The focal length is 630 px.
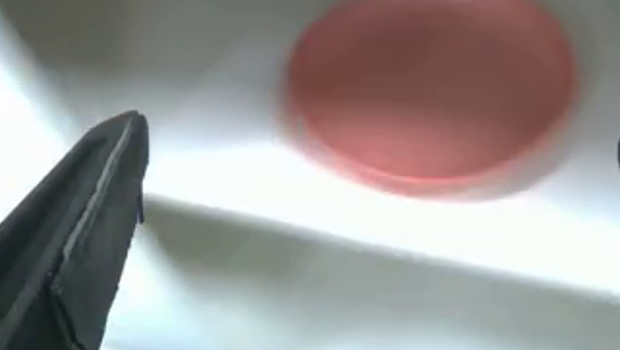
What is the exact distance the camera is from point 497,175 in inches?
12.70

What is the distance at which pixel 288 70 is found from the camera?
0.40m

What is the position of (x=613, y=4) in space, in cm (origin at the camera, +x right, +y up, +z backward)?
(20.3, 11.3, -40.5)

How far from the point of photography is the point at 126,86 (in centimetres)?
44.7

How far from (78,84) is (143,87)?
0.06m

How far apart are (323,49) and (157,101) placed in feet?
0.39

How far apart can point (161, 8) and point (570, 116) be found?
320 millimetres

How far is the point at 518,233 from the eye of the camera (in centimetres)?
31.3

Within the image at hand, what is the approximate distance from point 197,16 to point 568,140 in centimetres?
29.0

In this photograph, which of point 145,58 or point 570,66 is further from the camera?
point 145,58

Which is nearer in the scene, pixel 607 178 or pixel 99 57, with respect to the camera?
pixel 607 178

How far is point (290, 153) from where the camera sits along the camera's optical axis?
379mm

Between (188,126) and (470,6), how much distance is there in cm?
19.4

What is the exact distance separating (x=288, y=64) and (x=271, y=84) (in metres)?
0.03

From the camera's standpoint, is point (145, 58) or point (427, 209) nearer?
point (427, 209)

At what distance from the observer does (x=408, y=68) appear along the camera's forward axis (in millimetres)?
376

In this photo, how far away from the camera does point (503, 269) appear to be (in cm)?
30.3

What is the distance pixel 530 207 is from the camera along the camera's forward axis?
0.32m

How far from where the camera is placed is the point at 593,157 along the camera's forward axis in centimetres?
33.1

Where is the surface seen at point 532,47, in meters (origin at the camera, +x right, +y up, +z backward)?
(0.132, 0.076, -0.364)

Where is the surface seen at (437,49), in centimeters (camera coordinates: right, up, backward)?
(7.8, 7.6, -37.7)
